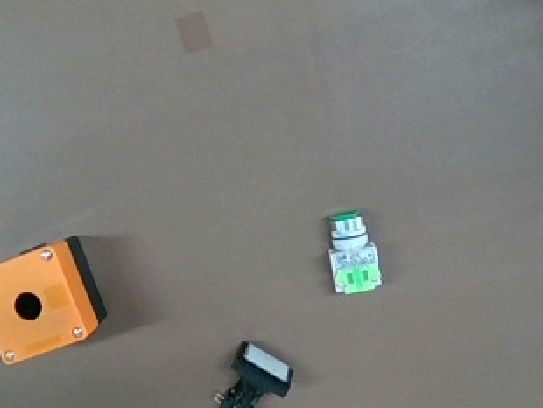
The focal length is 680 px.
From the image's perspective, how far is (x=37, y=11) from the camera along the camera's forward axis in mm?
550

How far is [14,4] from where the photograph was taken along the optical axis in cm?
55.0

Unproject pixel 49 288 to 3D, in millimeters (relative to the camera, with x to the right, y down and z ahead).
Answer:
(-168, 64, 508)

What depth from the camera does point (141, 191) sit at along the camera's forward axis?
0.564 metres

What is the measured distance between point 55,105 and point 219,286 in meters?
0.203

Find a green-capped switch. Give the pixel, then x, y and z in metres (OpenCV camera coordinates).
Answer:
(352, 258), at (0.064, 0.043, 0.540)

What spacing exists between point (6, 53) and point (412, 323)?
405mm

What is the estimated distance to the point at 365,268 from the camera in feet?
1.775

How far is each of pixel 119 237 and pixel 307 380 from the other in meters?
0.201

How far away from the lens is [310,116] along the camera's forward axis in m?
0.557

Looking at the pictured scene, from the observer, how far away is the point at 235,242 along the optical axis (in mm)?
568

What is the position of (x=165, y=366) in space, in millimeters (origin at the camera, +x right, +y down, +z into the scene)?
(-92, 140, 579)

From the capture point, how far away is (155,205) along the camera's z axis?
22.25 inches

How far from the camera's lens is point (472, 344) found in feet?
1.884

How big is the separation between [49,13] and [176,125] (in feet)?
0.450
